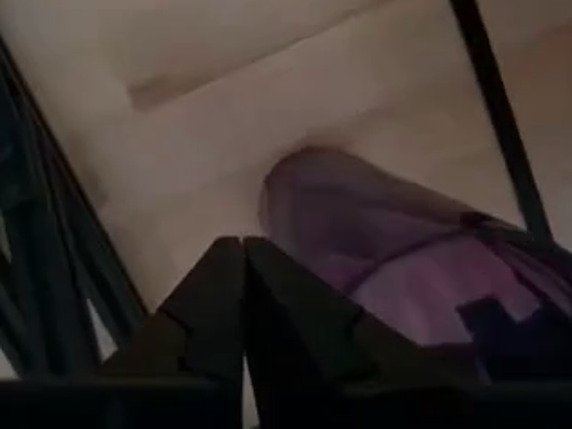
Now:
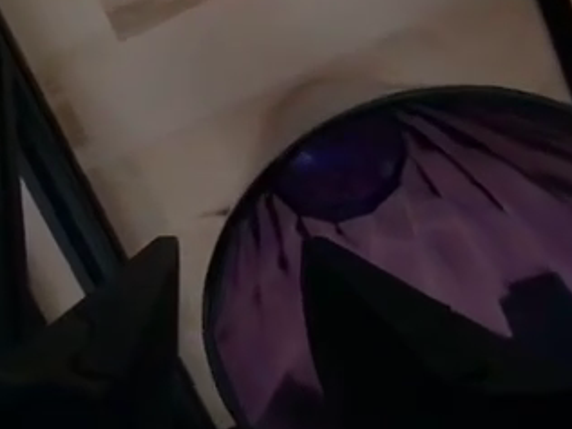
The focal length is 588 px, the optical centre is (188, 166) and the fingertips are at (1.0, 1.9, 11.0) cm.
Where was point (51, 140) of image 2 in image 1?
[81, 205]
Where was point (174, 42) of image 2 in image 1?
[186, 116]
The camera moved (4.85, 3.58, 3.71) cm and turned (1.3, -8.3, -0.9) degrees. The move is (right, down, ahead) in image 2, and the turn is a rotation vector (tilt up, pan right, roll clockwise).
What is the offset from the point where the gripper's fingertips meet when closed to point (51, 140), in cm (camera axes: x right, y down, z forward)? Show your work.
Match in image 1: (81, 205)
Lens distortion: small
Corrected for the turn = (81, 205) rotated by (-1.3, 8.3, 0.9) degrees = (167, 217)
Shift in x = 167 - 51 = 116 px
Pixels from centre = 167 - 188 = -21 px
Depth = (focal length * move right - pixels from centre * move ahead) / shift = (588 * 4.85 - (-21) * 3.71) / 116 = (2851.8 - (-77.91)) / 116 = 2929.71 / 116 = 25.3 cm
Right of the camera = (x - centre x) * depth / focal length = (51 - 188) * 25.3 / 588 = -5.9 cm
Down from the camera = (y - centre y) * depth / focal length = (140 - 166) * 25.3 / 588 = -1.1 cm
From the fingertips = (right, down, depth) - fingertips = (-5.9, -1.1, 25.3) - (1.0, 1.9, 11.0) = (-6.9, -3.0, 14.3) cm
Between the fingers? no
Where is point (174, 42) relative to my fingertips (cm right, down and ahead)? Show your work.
Match in image 1: (186, 116)
Lens distortion: small
Corrected for the turn = (186, 116) rotated by (-1.3, 8.3, 0.9) degrees = (272, 130)
Shift in x = 272 - 174 = 98 px
Pixels from centre = 272 - 188 = 84 px
Depth = (focal length * move right - pixels from centre * move ahead) / shift = (588 * 4.85 - 84 * 3.71) / 98 = (2851.8 - 311.64) / 98 = 2540.16 / 98 = 25.9 cm
Right of the camera = (x - centre x) * depth / focal length = (174 - 188) * 25.9 / 588 = -0.6 cm
Down from the camera = (y - centre y) * depth / focal length = (42 - 166) * 25.9 / 588 = -5.5 cm
From the fingertips = (right, down, depth) - fingertips = (-0.6, -5.5, 25.9) - (1.0, 1.9, 11.0) = (-1.6, -7.4, 14.9) cm
Between the fingers? no
